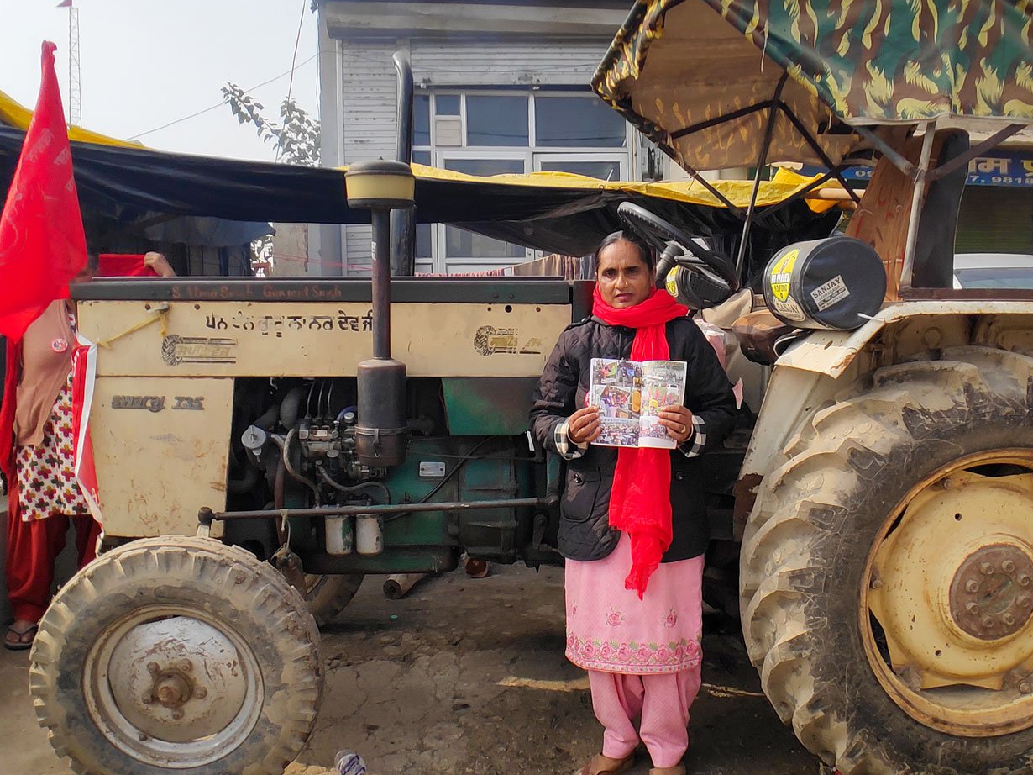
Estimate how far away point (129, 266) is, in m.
3.797
